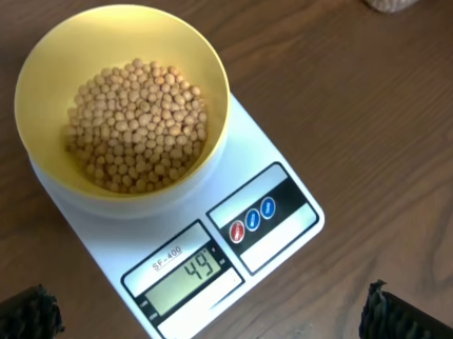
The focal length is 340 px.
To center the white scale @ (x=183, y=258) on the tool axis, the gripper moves 20 mm left and 74 mm down.
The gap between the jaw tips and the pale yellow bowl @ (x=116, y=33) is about 189 mm.
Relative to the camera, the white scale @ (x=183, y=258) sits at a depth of 236 mm.
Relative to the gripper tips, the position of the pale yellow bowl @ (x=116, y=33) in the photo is higher.
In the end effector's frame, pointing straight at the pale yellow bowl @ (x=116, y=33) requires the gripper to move up.
